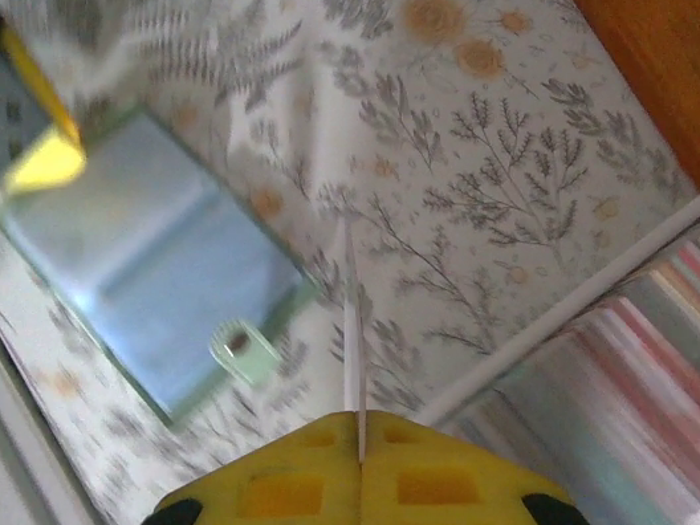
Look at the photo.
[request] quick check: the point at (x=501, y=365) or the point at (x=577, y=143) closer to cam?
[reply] It's the point at (x=501, y=365).
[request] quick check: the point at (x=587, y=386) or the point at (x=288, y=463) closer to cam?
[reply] It's the point at (x=288, y=463).
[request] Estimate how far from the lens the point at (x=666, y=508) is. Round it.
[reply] 0.20 m, roughly.
